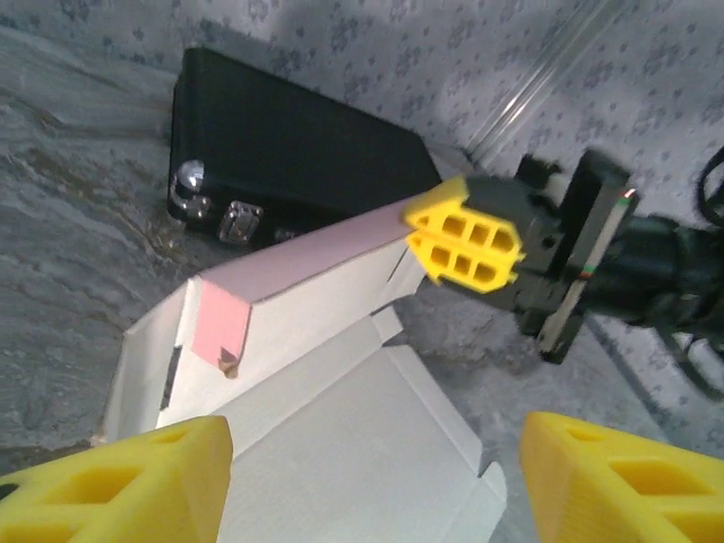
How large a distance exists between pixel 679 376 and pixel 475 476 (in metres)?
0.437

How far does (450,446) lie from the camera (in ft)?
1.202

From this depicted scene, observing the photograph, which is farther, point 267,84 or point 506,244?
point 267,84

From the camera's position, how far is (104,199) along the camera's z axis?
13.51 inches

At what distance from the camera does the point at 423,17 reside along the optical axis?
606 mm

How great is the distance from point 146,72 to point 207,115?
0.558 feet

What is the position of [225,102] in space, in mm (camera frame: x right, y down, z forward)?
(-126, -151, 392)

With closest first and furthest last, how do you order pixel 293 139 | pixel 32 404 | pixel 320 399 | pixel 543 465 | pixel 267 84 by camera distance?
pixel 543 465 < pixel 32 404 < pixel 320 399 < pixel 293 139 < pixel 267 84

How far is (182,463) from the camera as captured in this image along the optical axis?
7.2 cm

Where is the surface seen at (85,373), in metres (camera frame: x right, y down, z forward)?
(-0.166, 0.060, 0.259)

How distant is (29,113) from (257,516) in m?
0.358

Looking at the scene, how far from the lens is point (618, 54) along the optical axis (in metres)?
0.684

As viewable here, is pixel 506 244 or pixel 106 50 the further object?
pixel 106 50

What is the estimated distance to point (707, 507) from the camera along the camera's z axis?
0.187 feet

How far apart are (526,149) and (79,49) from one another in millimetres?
687

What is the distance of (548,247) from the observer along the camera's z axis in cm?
20.5

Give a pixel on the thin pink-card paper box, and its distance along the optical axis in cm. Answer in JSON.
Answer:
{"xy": [341, 396], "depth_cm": 32.9}

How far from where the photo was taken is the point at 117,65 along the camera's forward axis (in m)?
0.454
